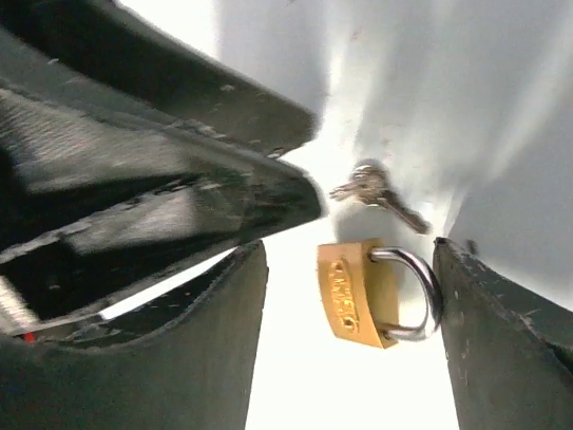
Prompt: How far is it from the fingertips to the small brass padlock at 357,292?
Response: 1.6 centimeters

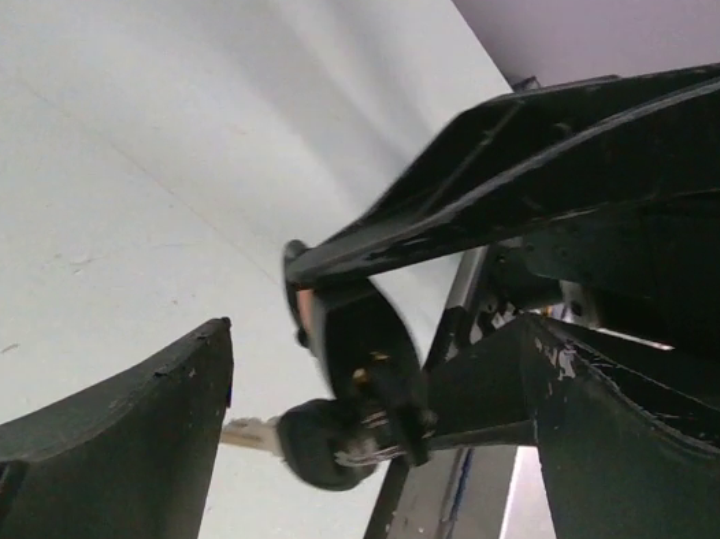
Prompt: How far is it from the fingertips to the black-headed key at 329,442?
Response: 2.9 centimeters

